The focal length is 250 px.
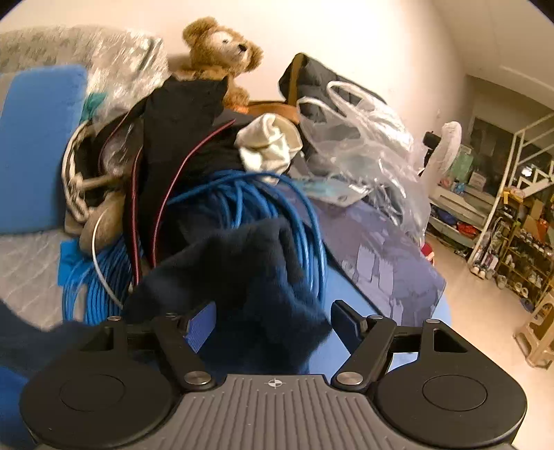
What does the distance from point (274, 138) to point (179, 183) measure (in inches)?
5.07

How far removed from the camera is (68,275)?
276 millimetres

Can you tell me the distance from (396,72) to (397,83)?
0.080 metres

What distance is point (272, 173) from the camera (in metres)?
0.272

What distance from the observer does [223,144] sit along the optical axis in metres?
0.311

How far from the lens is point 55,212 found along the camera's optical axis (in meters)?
0.340

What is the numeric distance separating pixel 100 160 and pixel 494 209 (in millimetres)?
3216

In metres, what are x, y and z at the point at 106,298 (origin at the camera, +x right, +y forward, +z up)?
(-0.200, 0.261, -0.067)

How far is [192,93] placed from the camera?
14.33 inches

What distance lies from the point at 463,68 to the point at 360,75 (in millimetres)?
2194

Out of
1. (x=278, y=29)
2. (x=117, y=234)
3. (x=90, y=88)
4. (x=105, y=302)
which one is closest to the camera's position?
(x=105, y=302)

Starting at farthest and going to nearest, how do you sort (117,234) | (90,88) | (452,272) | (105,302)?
(452,272) → (90,88) → (117,234) → (105,302)

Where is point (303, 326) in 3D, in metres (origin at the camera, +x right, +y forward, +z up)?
(0.017, 0.142, -0.048)

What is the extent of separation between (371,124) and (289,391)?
1.685 ft

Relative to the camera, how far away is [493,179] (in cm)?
245.8

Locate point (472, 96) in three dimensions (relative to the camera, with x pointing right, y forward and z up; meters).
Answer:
(2.754, 2.375, 2.026)

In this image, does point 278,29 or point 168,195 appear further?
point 278,29

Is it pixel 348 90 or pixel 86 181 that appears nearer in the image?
pixel 86 181

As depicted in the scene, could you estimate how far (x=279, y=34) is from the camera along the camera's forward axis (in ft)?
2.367

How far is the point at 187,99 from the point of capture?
0.356 metres

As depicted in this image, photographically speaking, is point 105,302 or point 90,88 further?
point 90,88

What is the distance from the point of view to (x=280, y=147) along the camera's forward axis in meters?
0.304

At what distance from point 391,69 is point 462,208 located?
2137 mm
